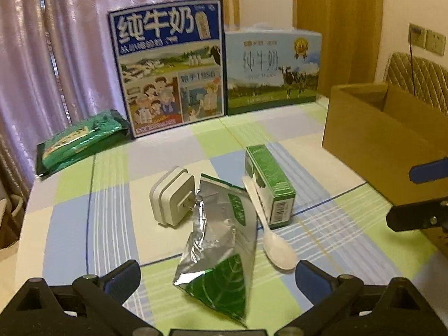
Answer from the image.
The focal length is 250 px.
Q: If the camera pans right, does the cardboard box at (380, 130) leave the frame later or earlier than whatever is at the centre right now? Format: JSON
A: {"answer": "later"}
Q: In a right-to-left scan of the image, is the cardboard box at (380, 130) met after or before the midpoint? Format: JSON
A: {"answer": "before"}
